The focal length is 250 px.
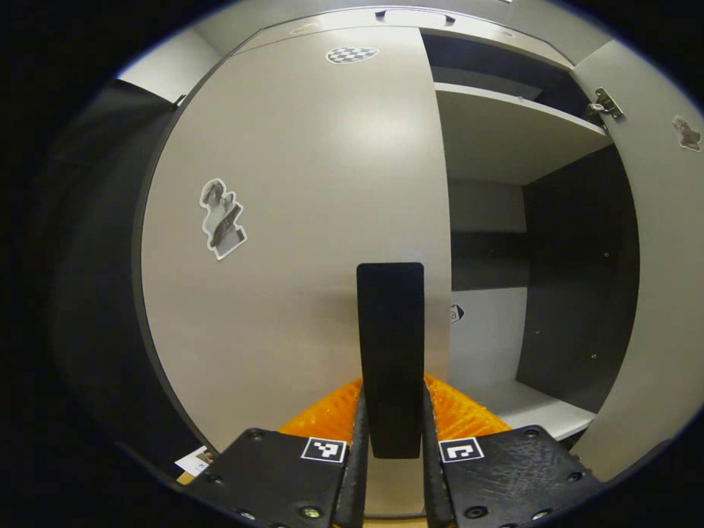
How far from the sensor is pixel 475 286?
180 mm

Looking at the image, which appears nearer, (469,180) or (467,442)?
(467,442)

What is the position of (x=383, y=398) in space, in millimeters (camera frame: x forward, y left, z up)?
(62, -7, -45)

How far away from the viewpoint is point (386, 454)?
6.0cm

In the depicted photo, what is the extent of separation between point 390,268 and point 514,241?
6.73 inches

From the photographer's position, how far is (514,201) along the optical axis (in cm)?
16.9

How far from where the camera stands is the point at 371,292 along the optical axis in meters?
0.059

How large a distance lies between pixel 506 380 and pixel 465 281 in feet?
0.411

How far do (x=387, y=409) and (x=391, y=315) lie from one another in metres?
0.035

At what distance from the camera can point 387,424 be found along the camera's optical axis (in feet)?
0.199

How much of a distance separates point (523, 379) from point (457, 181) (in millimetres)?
211

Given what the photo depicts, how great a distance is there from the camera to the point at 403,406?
0.197 feet

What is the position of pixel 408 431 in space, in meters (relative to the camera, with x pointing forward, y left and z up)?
(0.059, -0.015, -0.060)

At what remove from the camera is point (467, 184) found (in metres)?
0.173

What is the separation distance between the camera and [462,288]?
0.593 feet
